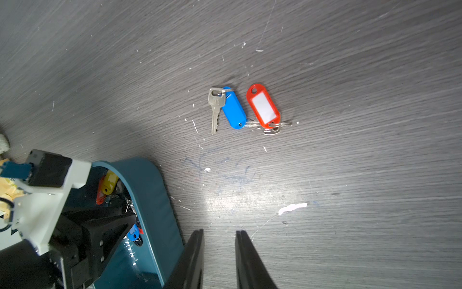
From the lens, the red tag @ x=262, y=106 is about 175 mm away.
From the image, the width of the blue tag @ x=231, y=107 is estimated at 21 mm.
Measured from the camera, the blue tag @ x=231, y=107 is 186 mm away.
